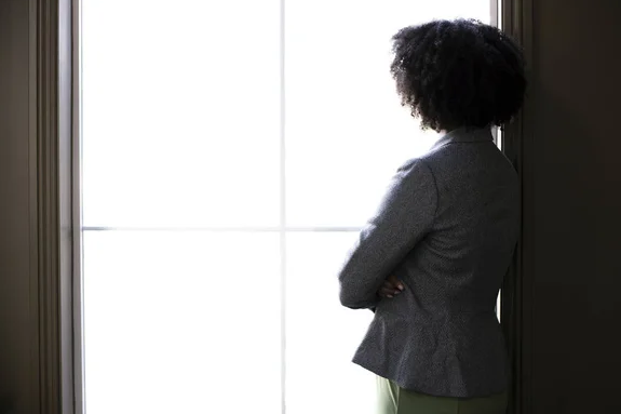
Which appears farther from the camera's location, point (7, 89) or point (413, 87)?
point (7, 89)

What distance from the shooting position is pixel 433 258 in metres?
1.19

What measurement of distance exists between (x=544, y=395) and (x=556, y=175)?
0.57 metres

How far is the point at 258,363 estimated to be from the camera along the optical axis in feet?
5.61

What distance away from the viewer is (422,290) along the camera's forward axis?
1199mm

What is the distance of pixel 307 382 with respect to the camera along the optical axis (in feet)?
5.60

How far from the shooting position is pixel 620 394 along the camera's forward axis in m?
1.57

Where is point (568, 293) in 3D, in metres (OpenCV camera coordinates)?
(0.67, 0.22, 1.56)

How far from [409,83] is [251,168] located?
580 millimetres

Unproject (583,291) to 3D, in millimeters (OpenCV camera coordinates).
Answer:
(706, 218, 1564)

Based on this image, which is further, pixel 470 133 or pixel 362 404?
pixel 362 404

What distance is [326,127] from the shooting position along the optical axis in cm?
167

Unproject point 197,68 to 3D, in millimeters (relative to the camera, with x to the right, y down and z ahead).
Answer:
(-317, -387, 1687)

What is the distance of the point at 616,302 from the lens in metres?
1.56

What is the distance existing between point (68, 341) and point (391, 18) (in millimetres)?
1262

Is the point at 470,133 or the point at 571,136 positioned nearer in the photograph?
the point at 470,133

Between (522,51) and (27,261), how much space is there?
137 centimetres

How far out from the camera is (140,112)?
1.70m

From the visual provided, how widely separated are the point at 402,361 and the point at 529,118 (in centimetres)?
74

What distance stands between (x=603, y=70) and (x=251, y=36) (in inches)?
36.6

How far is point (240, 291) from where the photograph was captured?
1.70 m
